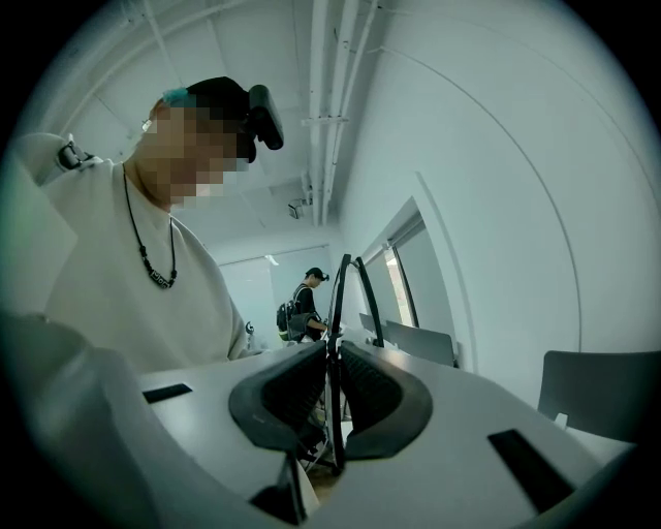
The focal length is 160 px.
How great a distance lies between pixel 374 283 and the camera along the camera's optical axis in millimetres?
2052

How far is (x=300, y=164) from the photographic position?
2.332 metres

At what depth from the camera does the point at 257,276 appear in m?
2.491

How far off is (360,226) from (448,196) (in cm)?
122.8

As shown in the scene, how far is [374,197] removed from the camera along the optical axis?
1334 millimetres

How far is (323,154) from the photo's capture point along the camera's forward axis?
161.1 centimetres

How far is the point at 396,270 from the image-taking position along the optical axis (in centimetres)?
150.1

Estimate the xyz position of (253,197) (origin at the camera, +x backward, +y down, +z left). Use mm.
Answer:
(-2818, -1342, 1626)

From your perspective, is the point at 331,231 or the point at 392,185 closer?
the point at 392,185

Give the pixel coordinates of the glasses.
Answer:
[337, 308]

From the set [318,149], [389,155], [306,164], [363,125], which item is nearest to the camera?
[389,155]

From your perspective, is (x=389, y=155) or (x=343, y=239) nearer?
(x=389, y=155)

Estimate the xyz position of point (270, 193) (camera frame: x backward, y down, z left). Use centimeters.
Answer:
(-288.4, -143.2, 129.5)

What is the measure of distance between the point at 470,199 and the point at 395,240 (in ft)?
3.038

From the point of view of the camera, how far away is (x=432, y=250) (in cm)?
99.8

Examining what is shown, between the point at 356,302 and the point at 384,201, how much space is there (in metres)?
1.760

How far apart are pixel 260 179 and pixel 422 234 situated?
277.2cm

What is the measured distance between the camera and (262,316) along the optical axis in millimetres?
2317
